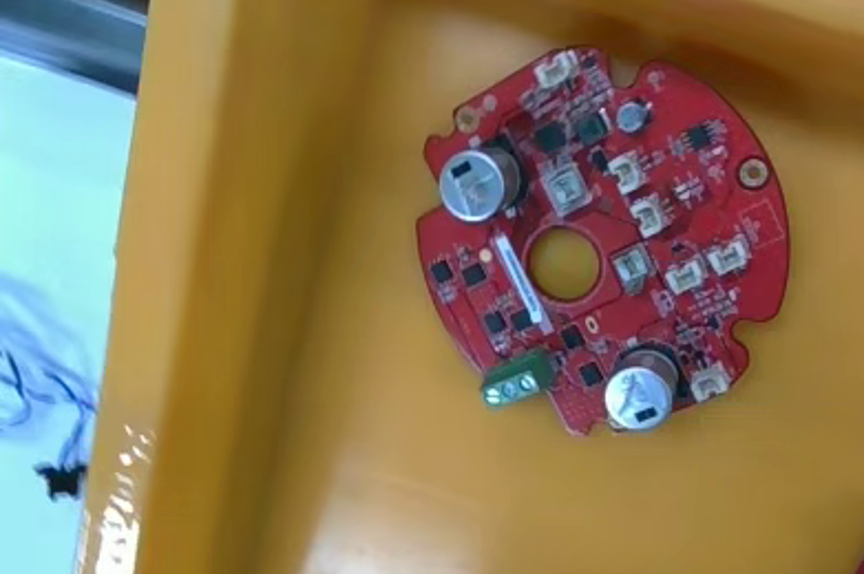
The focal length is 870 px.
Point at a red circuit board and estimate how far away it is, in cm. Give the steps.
Location: (708, 184)
Opposite edges: (432, 292), (776, 178)
Apparent span = √((776 − 432)² + (292 − 178)²) = 362 px
True span ≈ 9.0 cm
Distance from the camera = focal length × true span / apparent span = 870 × 9.0 / 362 = 21.6 cm
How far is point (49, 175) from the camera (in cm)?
24.0
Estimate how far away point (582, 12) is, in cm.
20.5
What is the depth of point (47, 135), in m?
0.24
